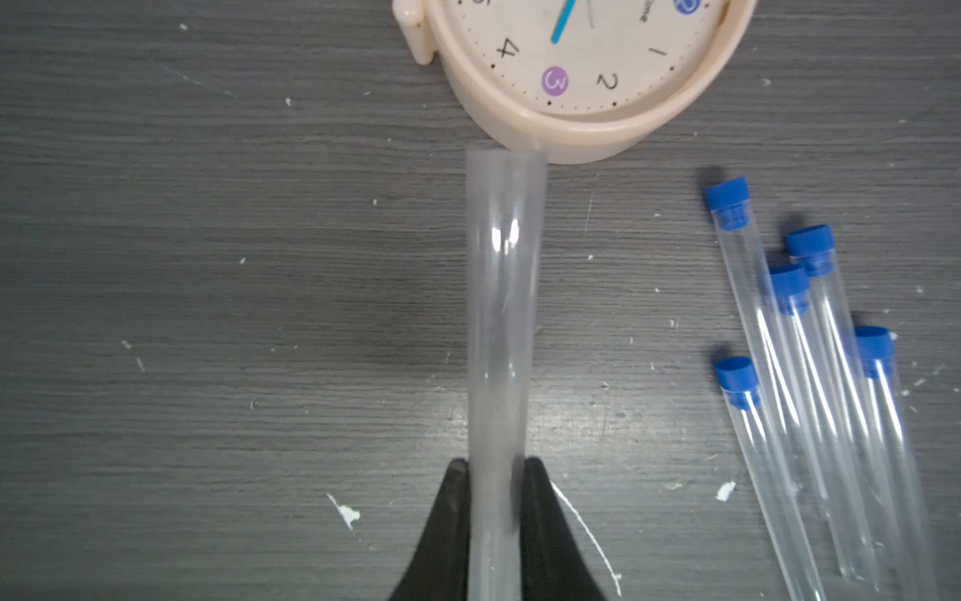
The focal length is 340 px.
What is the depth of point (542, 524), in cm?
6.9
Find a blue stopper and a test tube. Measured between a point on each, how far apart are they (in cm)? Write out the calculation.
Blue stopper: at (729, 197), depth ≈ 14.7 cm
Test tube: at (762, 449), depth ≈ 16.8 cm
Gap in the image plane ≈ 11.7 cm
Depth gap = 16.8 − 14.7 = 2.1 cm
Straight-line distance = √(gap in the image plane² + depth gap²) = √(11.7² + 2.1²) = 11.9 cm
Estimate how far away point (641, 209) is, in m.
0.160
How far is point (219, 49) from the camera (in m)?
0.151
